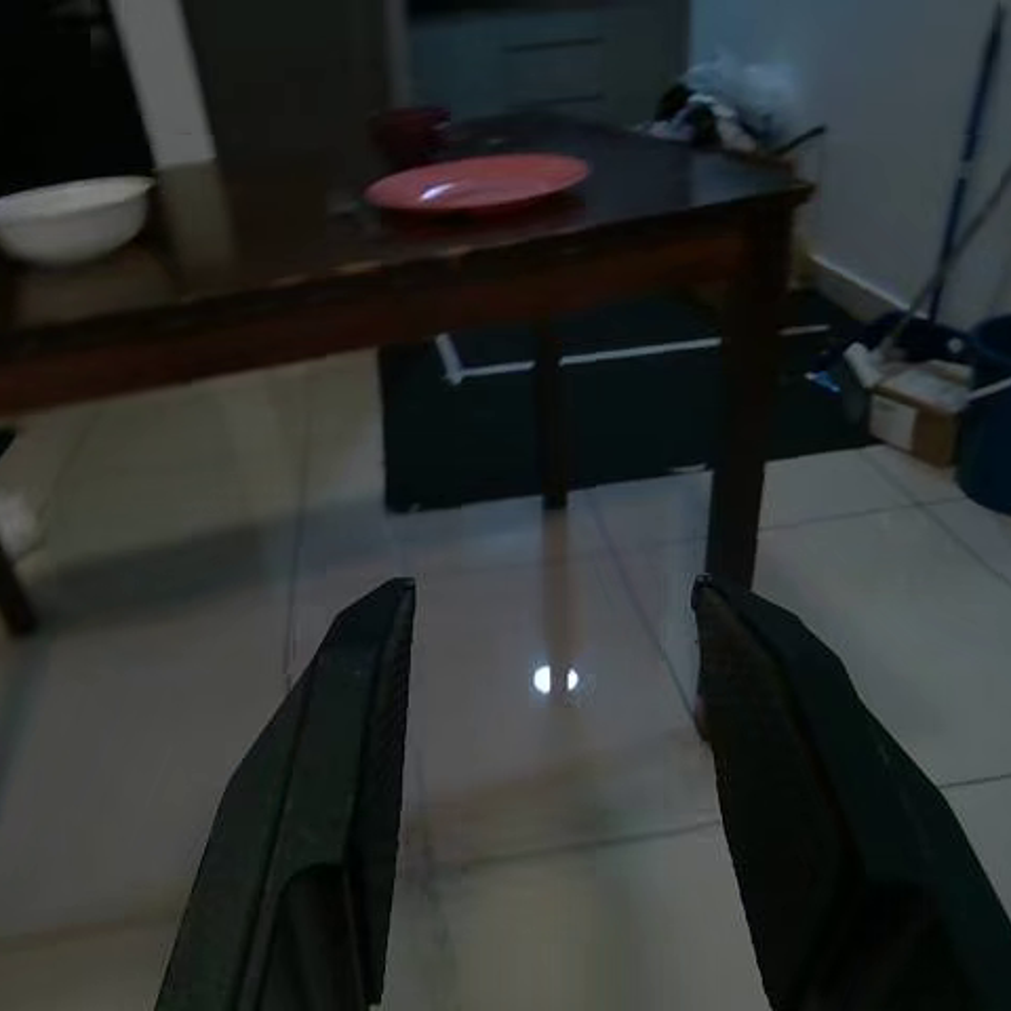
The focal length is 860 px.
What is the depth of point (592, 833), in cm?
93.0
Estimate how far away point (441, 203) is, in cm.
72.6
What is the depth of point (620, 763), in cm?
101.0
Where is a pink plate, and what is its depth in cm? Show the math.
Pixel: (500, 180)
Opposite edges: (368, 198), (589, 171)
Apparent size = sqrt((589 - 368)^2 + (198 - 171)^2) = 223 px
Actual size ≈ 20.0 cm
Depth = focal length * actual size / apparent size = 860 * 20.0 / 223 = 77.1 cm
